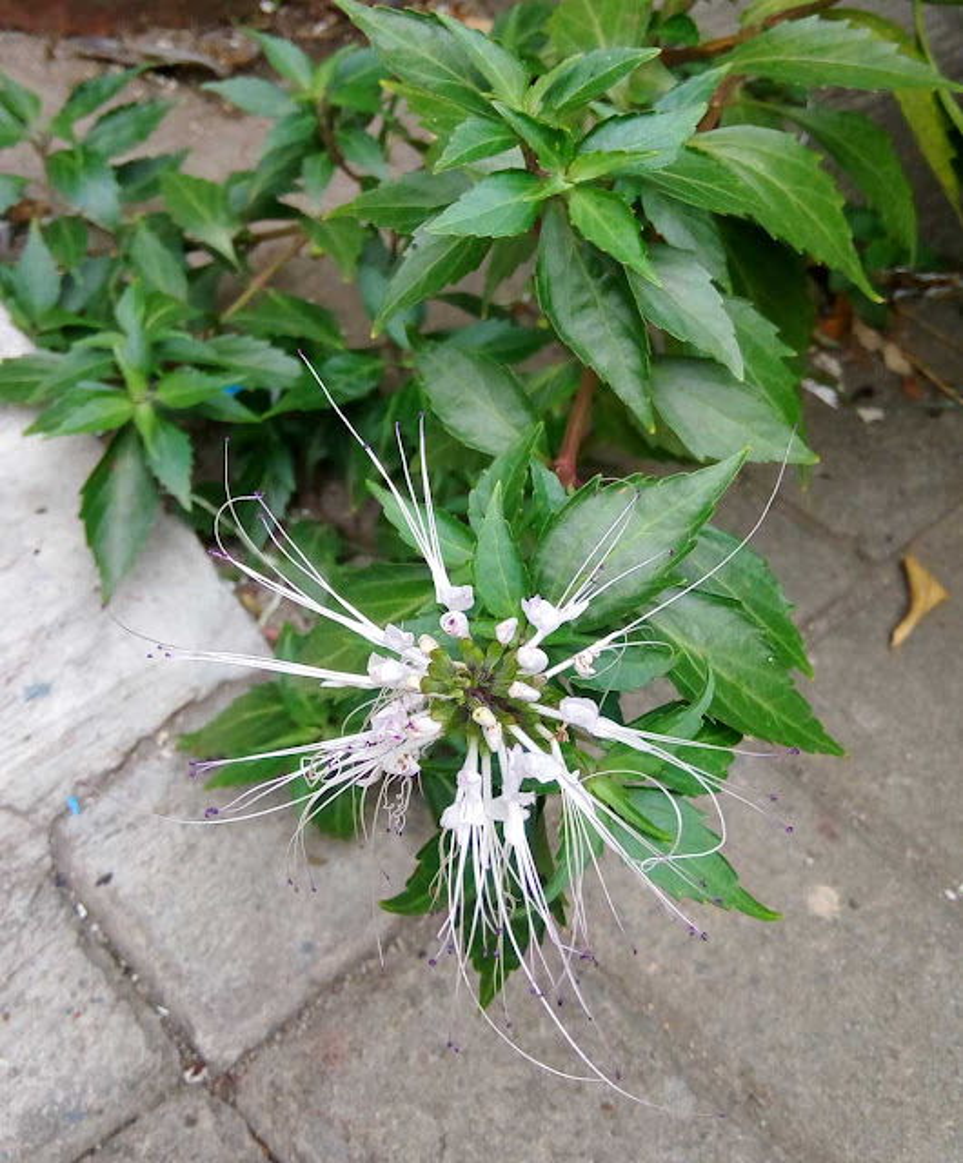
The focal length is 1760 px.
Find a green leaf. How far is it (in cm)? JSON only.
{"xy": [593, 311], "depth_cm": 46.6}
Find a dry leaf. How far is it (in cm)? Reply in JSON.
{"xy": [918, 598], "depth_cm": 64.0}
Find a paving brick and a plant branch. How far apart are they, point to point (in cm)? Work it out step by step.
Paving brick: pixel (222, 898), depth ~ 55.7 cm
Plant branch: pixel (576, 429), depth ~ 51.6 cm
Difference across the image ~ 18.2 cm
Depth difference = 55.7 - 51.6 = 4.1 cm
Total distance = sqrt(difference across the image**2 + depth difference**2) = sqrt(18.2**2 + 4.1**2) = 18.7 cm
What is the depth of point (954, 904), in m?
0.567
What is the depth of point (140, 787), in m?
0.576
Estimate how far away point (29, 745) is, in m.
0.564
